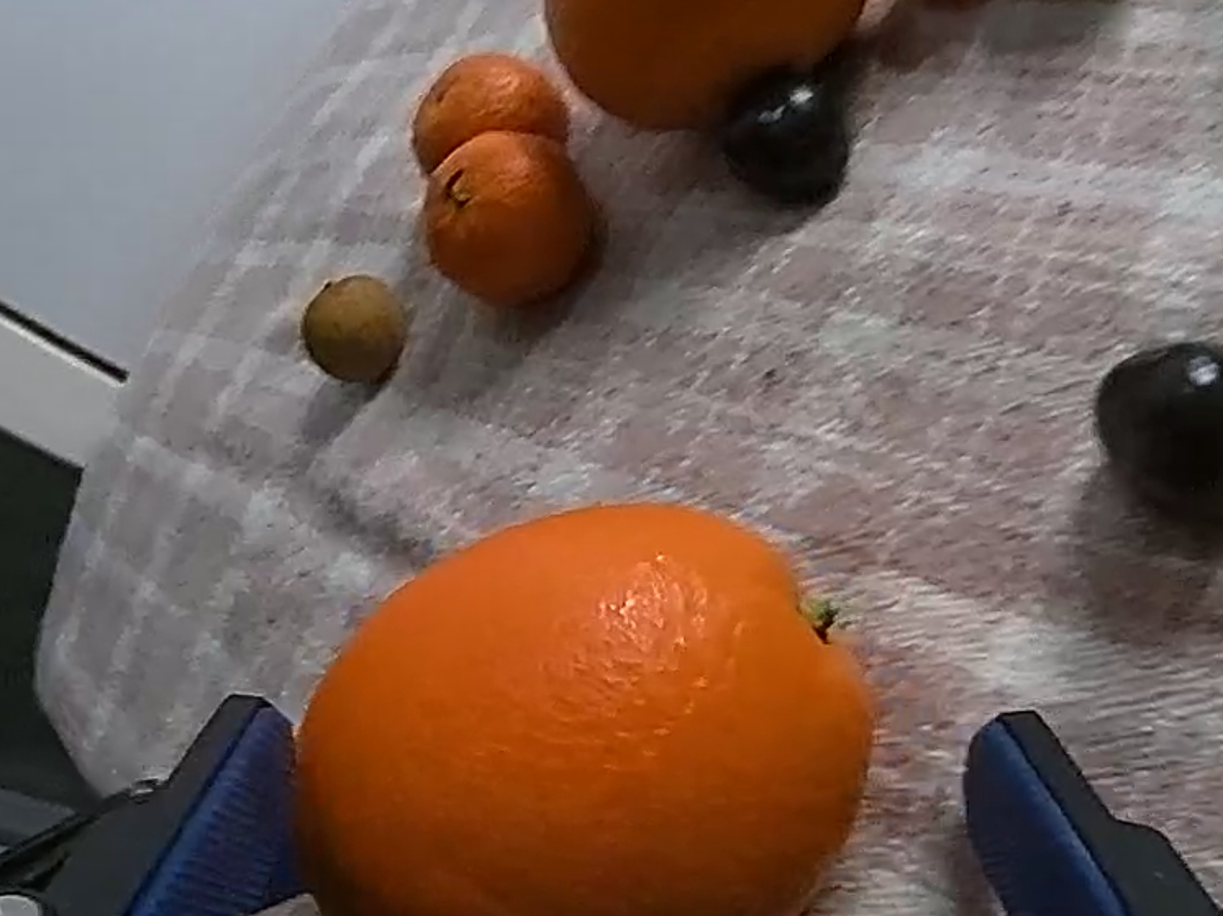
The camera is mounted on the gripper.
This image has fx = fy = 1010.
Ranking the objects by how close they appear to the image's bottom edge, closest first, does the big orange @ (582,764) rank above the tiny orange fruit @ (510,217)?
1. no
2. yes
Answer: 2
If you swept your eyes down from the top edge of the picture, which of the tiny orange fruit @ (510,217) or the big orange @ (582,764) would you come to first?
1. the big orange
2. the tiny orange fruit
Answer: 2
